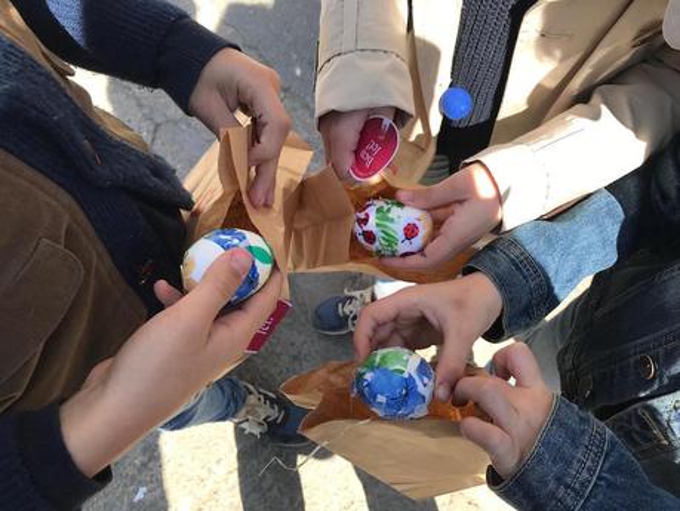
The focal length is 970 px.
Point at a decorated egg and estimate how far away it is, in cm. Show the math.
Location: (221, 246)
Edges: (184, 258), (273, 261)
Apparent size = √((273 - 184)² + (261 - 258)²) = 89 px
Actual size ≈ 5.7 cm
Depth = focal length × actual size / apparent size = 970 × 5.7 / 89 = 62.1 cm
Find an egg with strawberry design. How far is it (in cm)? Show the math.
Location: (393, 228)
Edges: (354, 222), (431, 233)
Apparent size = √((431 - 354)² + (233 - 222)²) = 78 px
Actual size ≈ 5.5 cm
Depth = focal length × actual size / apparent size = 970 × 5.5 / 78 = 68.4 cm
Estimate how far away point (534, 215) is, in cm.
67.2
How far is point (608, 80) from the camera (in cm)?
69.0
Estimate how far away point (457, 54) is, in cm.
69.7
